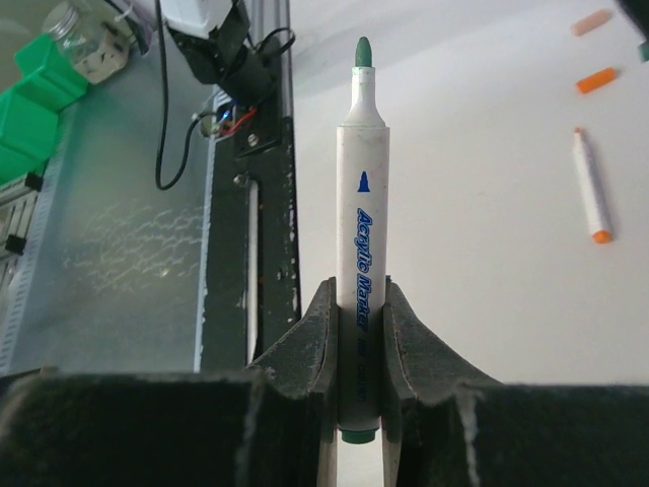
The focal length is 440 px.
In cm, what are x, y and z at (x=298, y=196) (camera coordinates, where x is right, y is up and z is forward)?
(-2.8, 5.4, 50.9)

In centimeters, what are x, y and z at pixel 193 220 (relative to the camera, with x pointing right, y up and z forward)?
(-16.5, 2.9, 57.3)

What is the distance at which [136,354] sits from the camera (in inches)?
20.85

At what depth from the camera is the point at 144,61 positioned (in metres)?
0.814

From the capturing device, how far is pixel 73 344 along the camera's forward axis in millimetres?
593

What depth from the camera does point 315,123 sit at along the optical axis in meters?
0.543

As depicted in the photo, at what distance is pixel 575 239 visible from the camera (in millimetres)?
339

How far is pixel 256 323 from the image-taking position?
46.3 cm

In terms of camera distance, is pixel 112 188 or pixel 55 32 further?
pixel 55 32

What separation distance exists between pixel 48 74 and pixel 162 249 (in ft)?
1.555

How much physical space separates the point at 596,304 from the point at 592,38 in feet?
0.881

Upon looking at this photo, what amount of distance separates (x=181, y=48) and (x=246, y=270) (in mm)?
256

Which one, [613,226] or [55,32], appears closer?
[613,226]

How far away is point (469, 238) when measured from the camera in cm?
38.6

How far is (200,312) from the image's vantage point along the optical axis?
1.658 feet

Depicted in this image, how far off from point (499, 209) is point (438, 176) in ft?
0.240

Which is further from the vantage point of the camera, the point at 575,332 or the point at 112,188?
the point at 112,188
